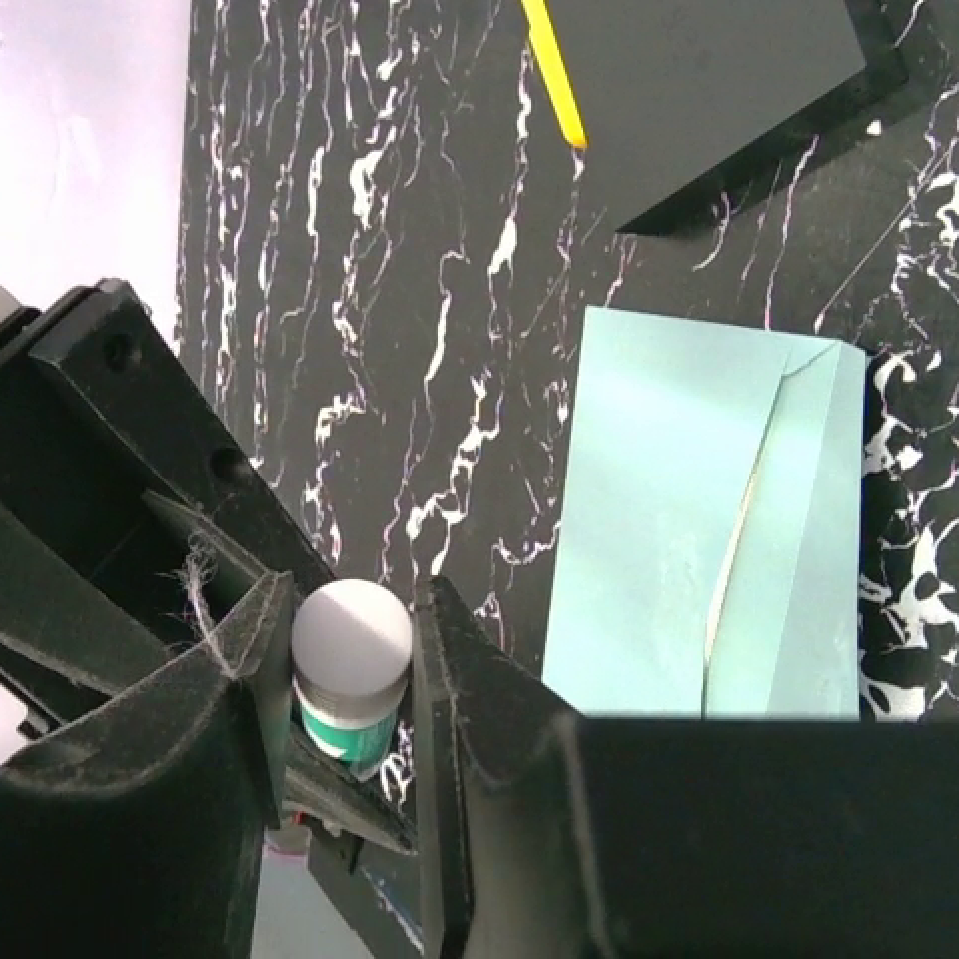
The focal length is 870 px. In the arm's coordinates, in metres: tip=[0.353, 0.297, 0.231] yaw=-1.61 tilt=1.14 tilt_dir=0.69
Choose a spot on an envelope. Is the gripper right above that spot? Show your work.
Envelope: pixel (712, 490)
Going straight down, the gripper lands at: (925, 491)
Offset right in the picture: about -0.075 m
Offset up in the picture: about -0.007 m
Picture right, in the arm's axes = (cos(yaw), sin(yaw)) = (cos(-1.61), sin(-1.61)) = (-0.039, -0.999)
Picture up, in the arm's axes = (-sin(yaw), cos(yaw)) = (0.999, -0.039)
Move = offset right * picture right + offset up * picture up = -0.075 * (-0.039, -0.999) + (-0.007) * (0.999, -0.039) = (-0.004, 0.075) m
New position = tip + move = (0.353, 0.297) + (-0.004, 0.075) = (0.349, 0.372) m
Distance to move = sqrt((-0.004)^2 + 0.075^2) = 0.075 m
Lined up (within 0.02 m)? 0.075 >= 0.02, so no
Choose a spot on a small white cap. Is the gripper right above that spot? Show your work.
Small white cap: pixel (352, 630)
Going straight down, the gripper lands at: (925, 491)
Offset right in the picture: about 0.016 m (measured parallel to the ground, though from here the point appears left of the landing spot)
Offset up in the picture: about -0.001 m
Picture right, in the arm's axes = (cos(yaw), sin(yaw)) = (cos(-1.61), sin(-1.61)) = (-0.039, -0.999)
Picture up, in the arm's axes = (-sin(yaw), cos(yaw)) = (0.999, -0.039)
Move = offset right * picture right + offset up * picture up = 0.016 * (-0.039, -0.999) + (-0.001) * (0.999, -0.039) = (-0.002, -0.016) m
New position = tip + move = (0.353, 0.297) + (-0.002, -0.016) = (0.351, 0.281) m
Distance to move = sqrt((-0.002)^2 + (-0.016)^2) = 0.016 m
Lined up (within 0.02 m)? 0.016 < 0.02, so yes
